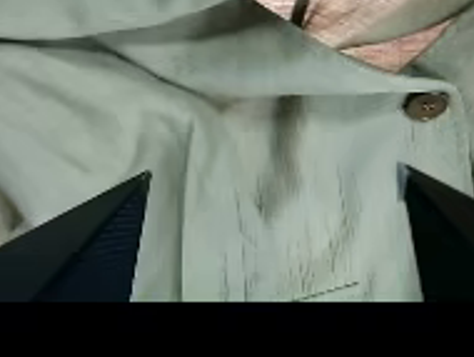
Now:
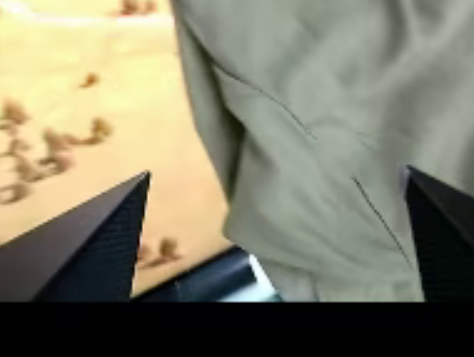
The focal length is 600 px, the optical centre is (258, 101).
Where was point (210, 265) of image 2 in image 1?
out of view
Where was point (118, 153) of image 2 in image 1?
out of view
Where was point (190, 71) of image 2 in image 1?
out of view
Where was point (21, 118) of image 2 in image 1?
out of view
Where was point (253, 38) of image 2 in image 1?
out of view
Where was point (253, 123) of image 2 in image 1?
out of view
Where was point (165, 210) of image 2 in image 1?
out of view
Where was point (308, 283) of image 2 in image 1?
out of view
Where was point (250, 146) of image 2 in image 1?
out of view
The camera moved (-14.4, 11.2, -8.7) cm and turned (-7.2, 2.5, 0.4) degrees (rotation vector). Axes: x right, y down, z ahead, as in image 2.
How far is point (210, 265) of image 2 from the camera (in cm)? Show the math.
Match in image 1: out of view, so can't triangulate
Depth by eye: about 39.0 cm
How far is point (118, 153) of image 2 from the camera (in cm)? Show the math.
Match in image 1: out of view, so can't triangulate
Depth by eye: about 35.9 cm
